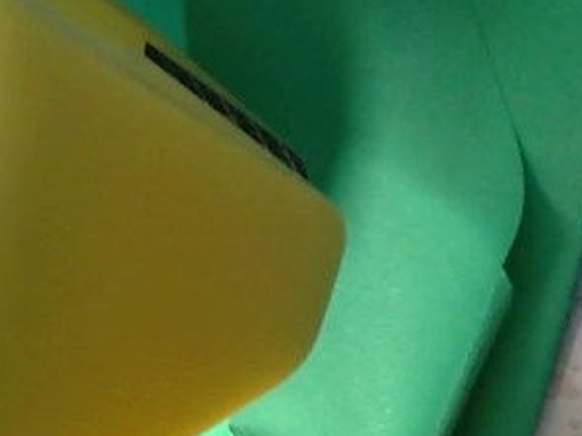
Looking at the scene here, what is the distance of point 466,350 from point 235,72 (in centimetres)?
4.6

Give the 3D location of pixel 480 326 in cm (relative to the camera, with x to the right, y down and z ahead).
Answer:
(1.9, 1.1, 7.7)

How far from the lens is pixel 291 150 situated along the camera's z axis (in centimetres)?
8.5

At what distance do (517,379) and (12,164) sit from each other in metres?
0.056

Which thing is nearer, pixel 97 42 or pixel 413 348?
pixel 97 42

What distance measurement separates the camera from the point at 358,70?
8.6cm

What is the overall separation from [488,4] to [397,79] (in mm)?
12

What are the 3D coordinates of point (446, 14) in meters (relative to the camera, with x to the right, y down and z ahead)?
(0.016, -0.020, 0.079)

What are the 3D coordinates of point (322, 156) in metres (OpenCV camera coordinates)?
(0.004, -0.007, 0.091)

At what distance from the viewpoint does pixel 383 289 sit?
0.280 feet

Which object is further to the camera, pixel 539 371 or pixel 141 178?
pixel 539 371

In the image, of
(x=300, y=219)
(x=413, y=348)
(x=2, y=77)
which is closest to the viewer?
(x=2, y=77)

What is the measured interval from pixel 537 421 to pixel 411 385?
0.048 feet

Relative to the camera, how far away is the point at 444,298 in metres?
0.080

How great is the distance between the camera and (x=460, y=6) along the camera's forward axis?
0.254 ft

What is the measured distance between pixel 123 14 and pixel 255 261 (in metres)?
0.039

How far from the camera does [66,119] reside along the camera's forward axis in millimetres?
38

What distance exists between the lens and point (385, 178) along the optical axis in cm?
8.4

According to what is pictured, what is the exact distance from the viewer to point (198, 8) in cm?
10.5

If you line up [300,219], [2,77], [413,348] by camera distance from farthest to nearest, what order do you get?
[413,348], [300,219], [2,77]

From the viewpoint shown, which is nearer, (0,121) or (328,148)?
(0,121)

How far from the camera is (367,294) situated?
0.285 feet

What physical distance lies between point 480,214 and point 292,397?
0.113ft
